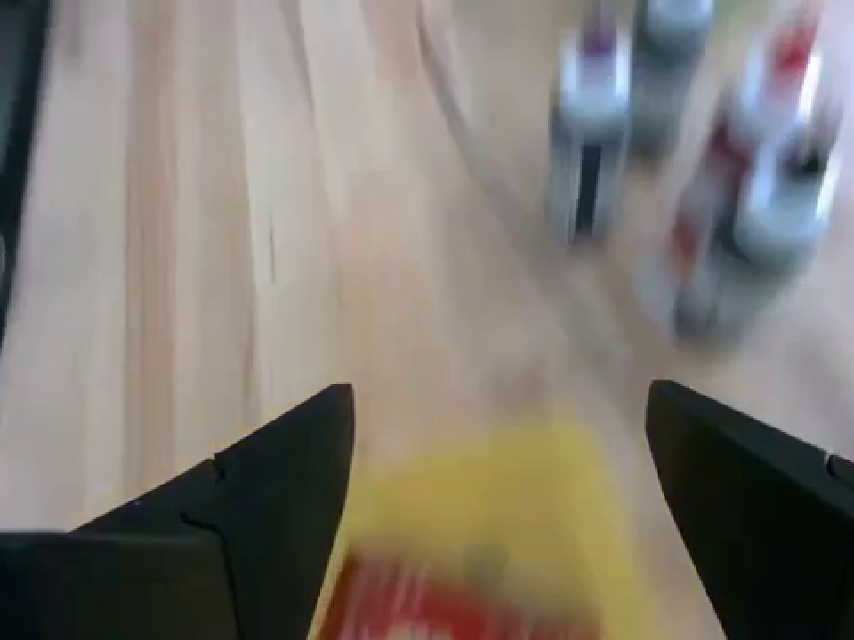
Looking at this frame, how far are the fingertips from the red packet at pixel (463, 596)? 15.8 cm
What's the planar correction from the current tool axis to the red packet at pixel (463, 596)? 0.9 cm left and 13.4 cm down
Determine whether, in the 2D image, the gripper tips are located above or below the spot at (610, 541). above
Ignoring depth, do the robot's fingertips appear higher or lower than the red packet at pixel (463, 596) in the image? higher
